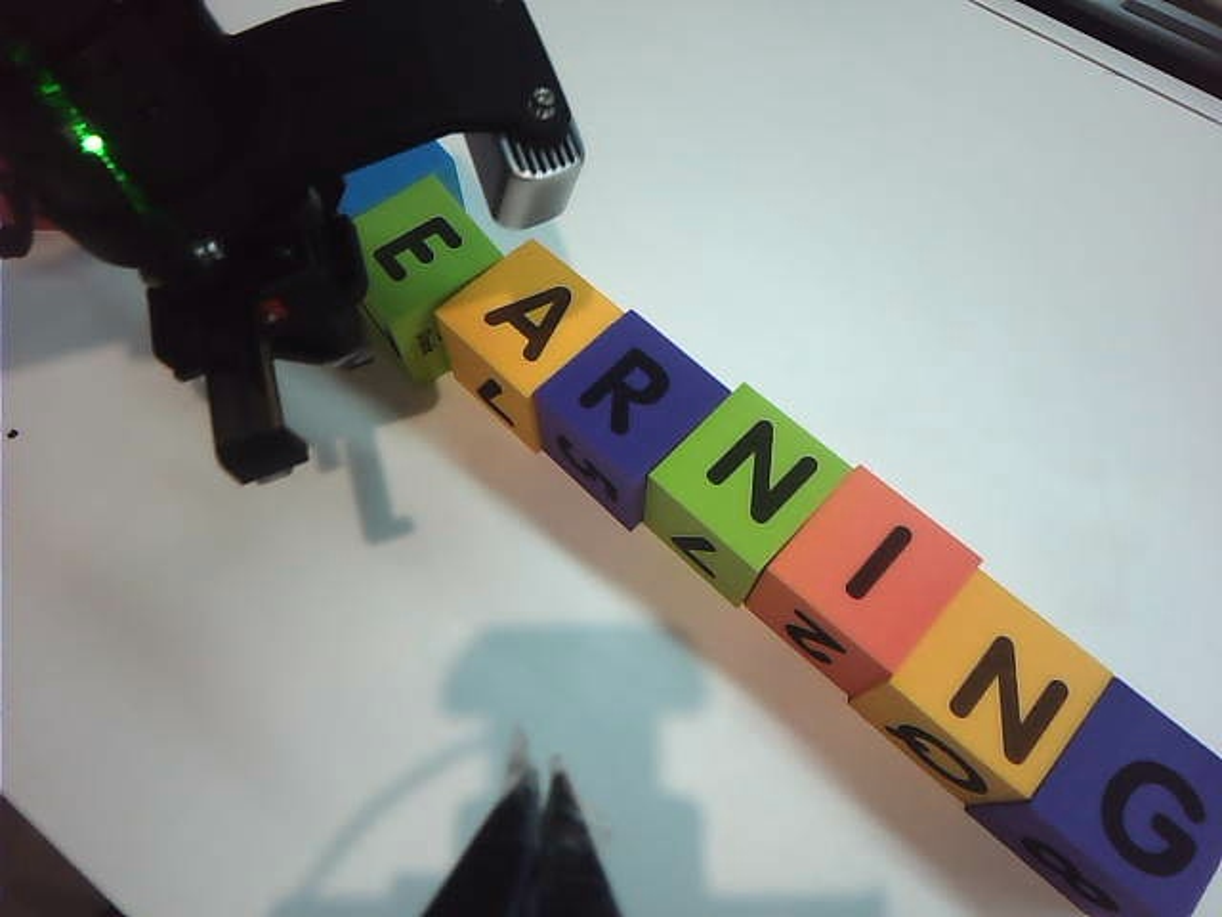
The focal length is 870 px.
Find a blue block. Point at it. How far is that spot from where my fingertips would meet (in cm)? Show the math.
Where the fingertips would meet: pixel (540, 794), depth ≈ 9.6 cm
Blue block: pixel (631, 396), depth ≈ 30.6 cm
Forward = object depth − fingertip depth = 30.6 − 9.6 = 21.0 cm
Right of the fingertips ≈ 1.2 cm
Down from the fingertips ≈ -5.8 cm
Straight-line distance = √(forward² + right² + down²) = √(21.0² + 1.2² + (-5.8)²) = 21.8 cm
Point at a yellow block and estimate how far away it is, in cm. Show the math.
Location: (527, 314)
Edge pixels: (476, 394), (576, 276)
Span in the image = √((576 − 476)² + (394 − 276)²) = 155 px
Physical span ≈ 6.2 cm
Depth = focal length × physical span / span in the image = 870 × 6.2 / 155 = 34.8 cm
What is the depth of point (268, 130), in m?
0.195
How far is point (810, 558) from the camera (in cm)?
28.5
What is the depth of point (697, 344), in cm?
37.5
